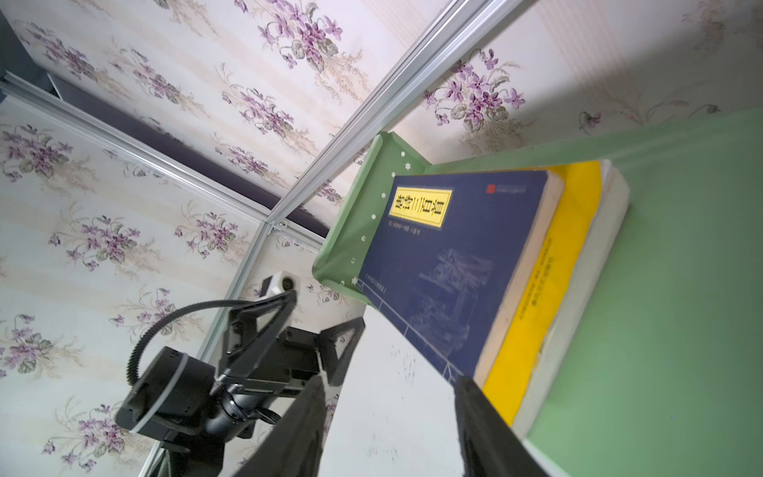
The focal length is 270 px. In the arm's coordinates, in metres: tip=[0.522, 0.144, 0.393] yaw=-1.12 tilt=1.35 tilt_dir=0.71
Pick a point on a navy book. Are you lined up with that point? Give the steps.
Navy book: pixel (457, 242)
Going straight down, the gripper lands at: (540, 434)
Gap right in the image ≈ 0.002 m
Gap up in the image ≈ 0.106 m
Image right, in the arm's axes = (cos(yaw), sin(yaw)) = (cos(-1.12), sin(-1.12)) = (0.436, -0.900)
Image up, in the arm's axes = (-sin(yaw), cos(yaw)) = (0.900, 0.436)
Move = gap right × image right + gap up × image up = 0.002 × (0.436, -0.900) + 0.106 × (0.900, 0.436) = (0.096, 0.044) m
New position = tip + move = (0.522, 0.144) + (0.096, 0.044) = (0.618, 0.188) m
Length of the move = √(0.096² + 0.044²) = 0.106 m
Lined up (within 0.02 m)? 0.106 ≥ 0.02, so no
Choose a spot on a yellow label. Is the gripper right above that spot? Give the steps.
Yellow label: pixel (419, 206)
Going straight down, the gripper lands at: (540, 434)
Gap right in the image ≈ -0.025 m
Gap up in the image ≈ 0.168 m
Image right, in the arm's axes = (cos(yaw), sin(yaw)) = (cos(-1.12), sin(-1.12)) = (0.436, -0.900)
Image up, in the arm's axes = (-sin(yaw), cos(yaw)) = (0.900, 0.436)
Move = gap right × image right + gap up × image up = -0.025 × (0.436, -0.900) + 0.168 × (0.900, 0.436) = (0.140, 0.096) m
New position = tip + move = (0.522, 0.144) + (0.140, 0.096) = (0.662, 0.240) m
Length of the move = √(0.140² + 0.096²) = 0.170 m
Lined up (within 0.02 m)? 0.170 ≥ 0.02, so no
